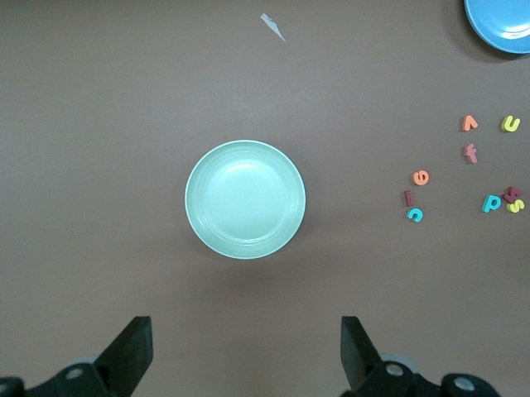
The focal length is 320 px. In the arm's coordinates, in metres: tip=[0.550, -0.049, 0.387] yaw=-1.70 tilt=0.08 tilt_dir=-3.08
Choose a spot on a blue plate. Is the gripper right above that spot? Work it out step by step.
Blue plate: at (245, 192)
Spot straight below the gripper: (258, 201)
Gap right in the image: about -0.021 m
Gap up in the image: about 0.016 m
Image right, in the arm's axes = (cos(yaw), sin(yaw)) = (cos(-1.70), sin(-1.70)) = (-0.129, -0.992)
Image up, in the arm's axes = (-sin(yaw), cos(yaw)) = (0.992, -0.129)
Move = gap right * image right + gap up * image up = -0.021 * (-0.129, -0.992) + 0.016 * (0.992, -0.129) = (0.019, 0.019) m
Target = tip + move = (0.550, -0.049) + (0.019, 0.019) = (0.569, -0.030) m
Length of the move = sqrt(0.019^2 + 0.019^2) = 0.027 m
Lined up (within 0.02 m)? 0.027 >= 0.02, so no
